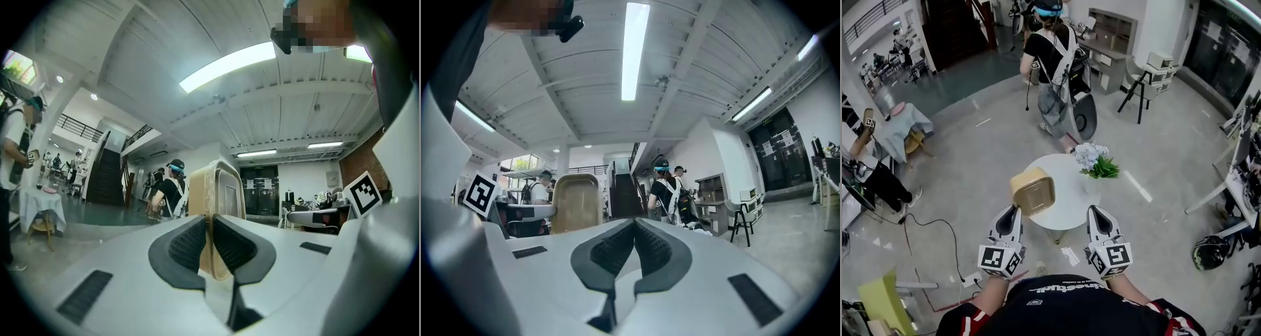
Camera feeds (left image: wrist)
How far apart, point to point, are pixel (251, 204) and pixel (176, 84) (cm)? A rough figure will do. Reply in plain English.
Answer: The real-world distance between pixel (251, 204) and pixel (176, 84) is approximately 535 centimeters.
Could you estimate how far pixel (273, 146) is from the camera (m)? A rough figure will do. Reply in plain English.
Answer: The camera is separated from pixel (273, 146) by 3.11 meters.
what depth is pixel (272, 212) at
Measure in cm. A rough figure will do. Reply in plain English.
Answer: Seen from the camera, pixel (272, 212) lies at a depth of 403 centimeters.
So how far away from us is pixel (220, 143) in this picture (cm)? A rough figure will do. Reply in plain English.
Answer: From where the picture was taken, pixel (220, 143) is about 328 centimeters away.
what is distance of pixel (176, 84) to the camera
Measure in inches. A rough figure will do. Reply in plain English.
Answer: Along the camera's viewing axis, pixel (176, 84) is 58 inches out.
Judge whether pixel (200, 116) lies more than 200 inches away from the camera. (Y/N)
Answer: N.
